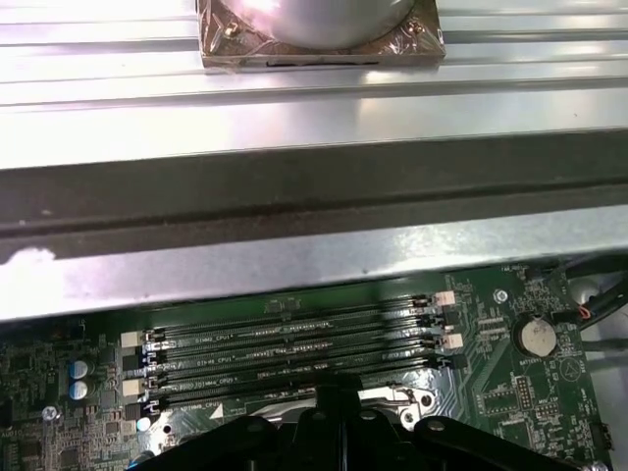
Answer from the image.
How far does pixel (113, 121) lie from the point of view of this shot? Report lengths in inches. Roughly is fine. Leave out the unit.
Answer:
9
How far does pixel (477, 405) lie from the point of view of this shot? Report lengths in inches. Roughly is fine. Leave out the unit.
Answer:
8
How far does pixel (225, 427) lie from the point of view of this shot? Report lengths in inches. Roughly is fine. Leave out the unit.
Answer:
4
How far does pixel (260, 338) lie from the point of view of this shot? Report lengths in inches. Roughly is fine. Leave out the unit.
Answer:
8
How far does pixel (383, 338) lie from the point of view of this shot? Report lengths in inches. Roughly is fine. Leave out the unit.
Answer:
8
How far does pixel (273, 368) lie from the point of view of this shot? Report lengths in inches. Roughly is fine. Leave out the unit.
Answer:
8
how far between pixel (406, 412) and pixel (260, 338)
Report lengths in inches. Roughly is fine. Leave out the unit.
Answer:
3
